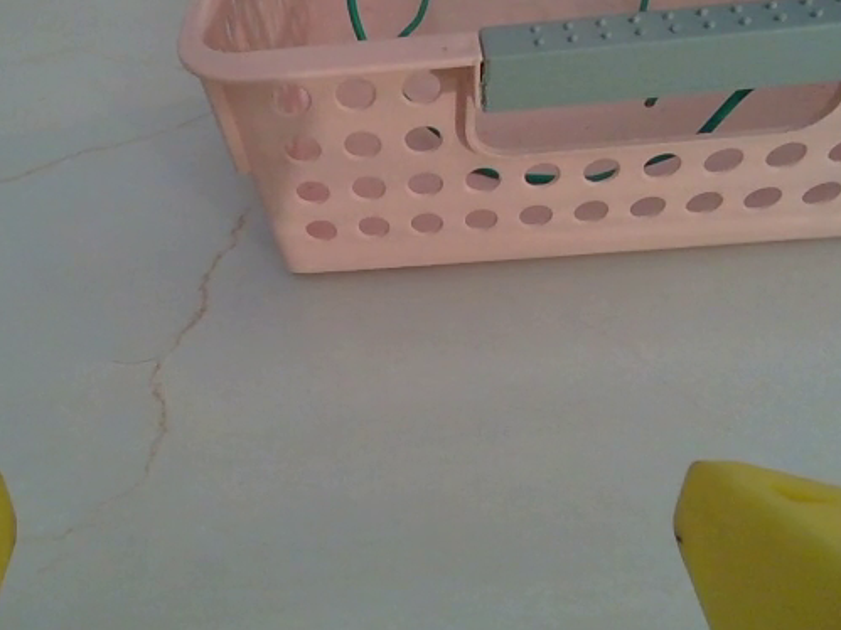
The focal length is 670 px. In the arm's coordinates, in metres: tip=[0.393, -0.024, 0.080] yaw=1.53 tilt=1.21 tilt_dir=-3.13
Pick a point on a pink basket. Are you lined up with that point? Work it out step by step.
Pink basket: pixel (373, 152)
Spot straight below the gripper: (381, 625)
Error right in the picture ≈ 0.007 m
Error up in the picture ≈ 0.087 m
Picture right, in the arm's axes = (cos(yaw), sin(yaw)) = (cos(1.53), sin(1.53)) = (0.041, 0.999)
Picture up, in the arm's axes = (-sin(yaw), cos(yaw)) = (-0.999, 0.041)
Move = error right · picture right + error up · picture up = 0.007 · (0.041, 0.999) + 0.087 · (-0.999, 0.041) = (-0.087, 0.011) m
Goal = tip + move = (0.393, -0.024) + (-0.087, 0.011) = (0.306, -0.013) m
Length of the move = √((-0.087)² + 0.011²) = 0.088 m
Lined up (within 0.02 m)? 0.088 ≥ 0.02, so no
